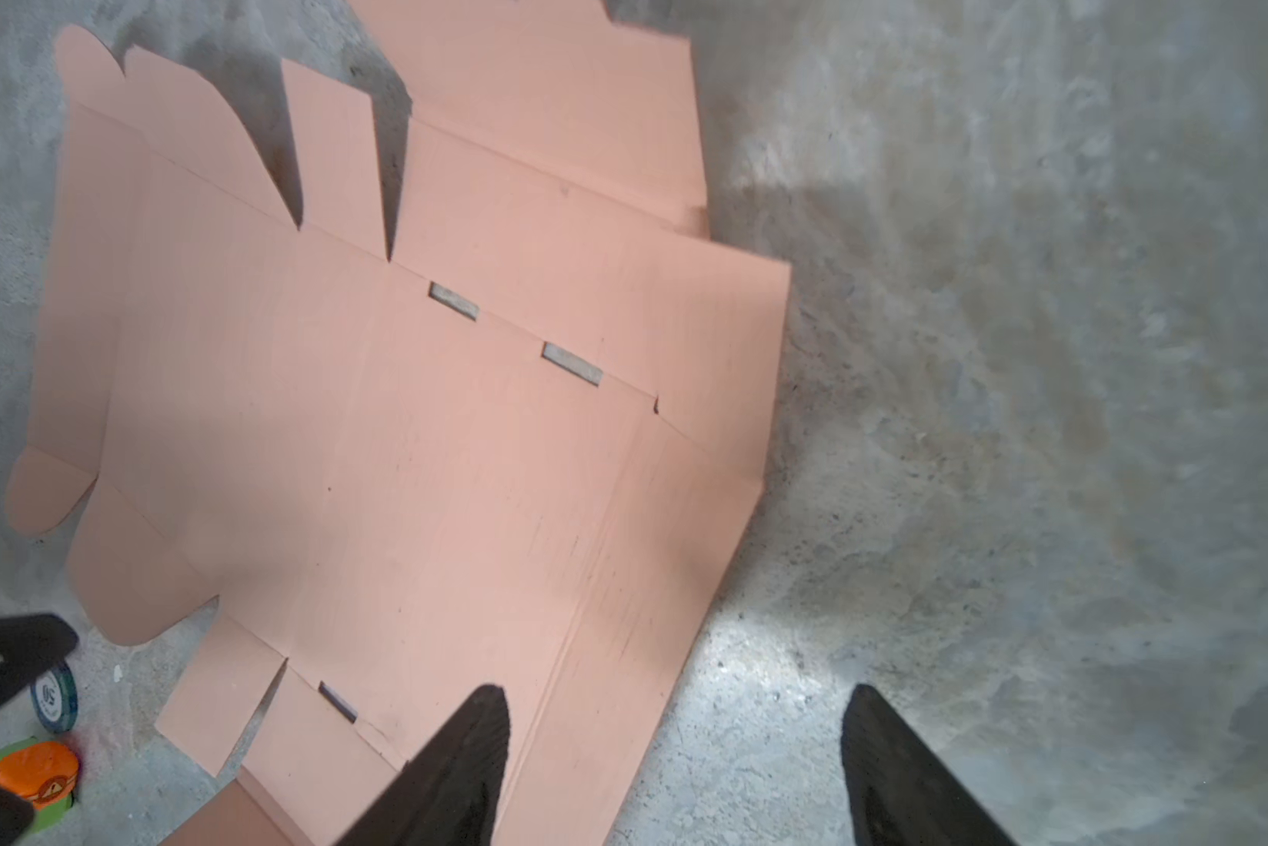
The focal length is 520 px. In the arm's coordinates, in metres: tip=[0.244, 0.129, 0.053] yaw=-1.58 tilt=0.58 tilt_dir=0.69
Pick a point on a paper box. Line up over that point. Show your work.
Paper box: pixel (448, 513)
Where the gripper would land: (724, 622)
Error right in the image ≈ -0.088 m
Error up in the image ≈ 0.021 m
Image right, in the arm's axes = (cos(yaw), sin(yaw)) = (cos(-1.58), sin(-1.58)) = (-0.009, -1.000)
Image up, in the arm's axes = (-sin(yaw), cos(yaw)) = (1.000, -0.009)
Move = error right × image right + error up × image up = -0.088 × (-0.009, -1.000) + 0.021 × (1.000, -0.009) = (0.022, 0.088) m
Target = tip + move = (0.244, 0.129) + (0.022, 0.088) = (0.266, 0.217) m
Distance to move = √(0.022² + 0.088²) = 0.091 m
Already lined up (within 0.02 m)? 0.091 ≥ 0.02, so no
